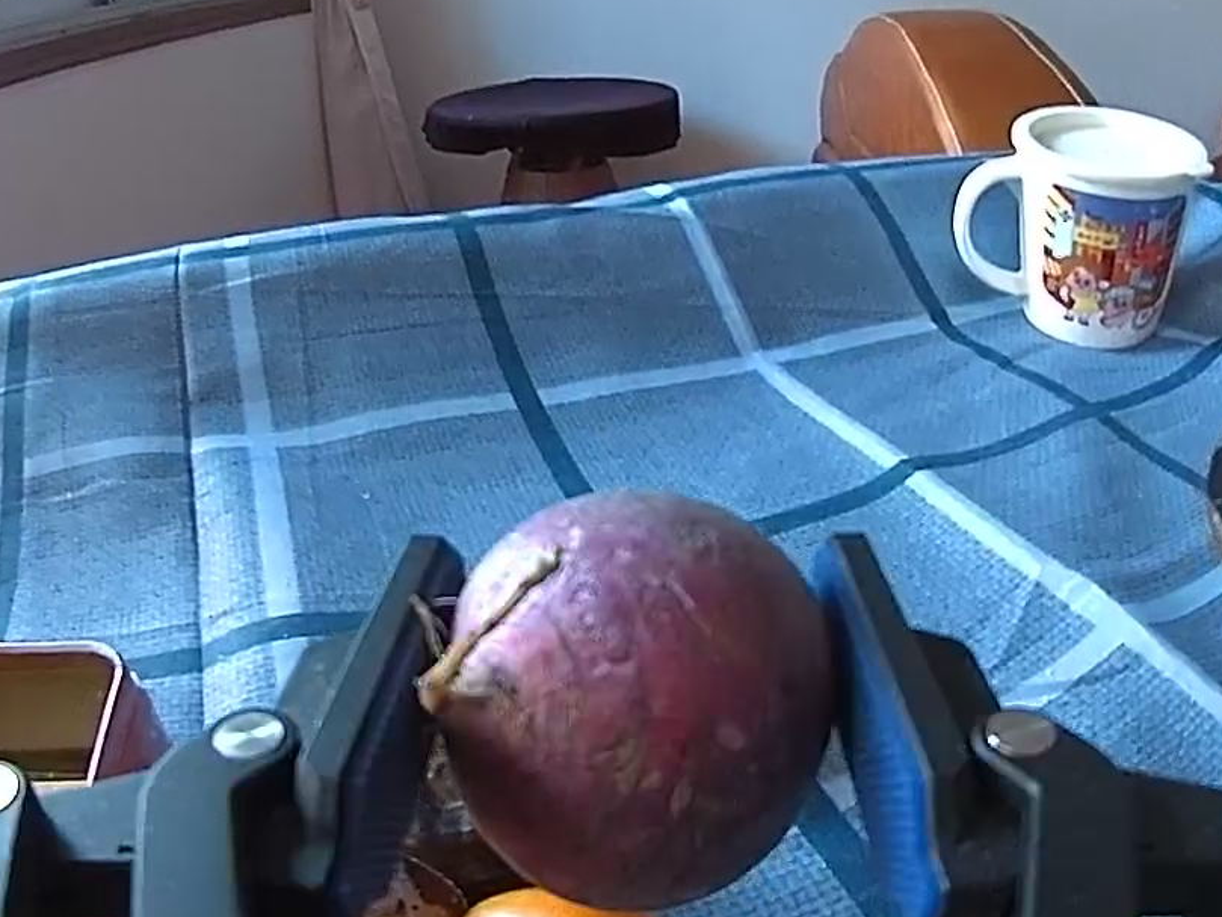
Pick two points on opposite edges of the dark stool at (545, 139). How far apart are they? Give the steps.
Real size ≈ 57.3 cm
Endpoints: (426, 139), (677, 139)
Apparent size = 677 − 426 = 251 px
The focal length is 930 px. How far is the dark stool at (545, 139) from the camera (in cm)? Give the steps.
Distance from the camera = focal length × real size ÷ apparent size = 930 × 57.3 ÷ 251 = 212.3 cm
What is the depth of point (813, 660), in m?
0.09
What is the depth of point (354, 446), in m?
0.32
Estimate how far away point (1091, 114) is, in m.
0.43
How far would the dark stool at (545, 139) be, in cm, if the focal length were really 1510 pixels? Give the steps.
Distance from the camera = focal length × real size ÷ apparent size = 1510 × 57.3 ÷ 251 = 344.7 cm
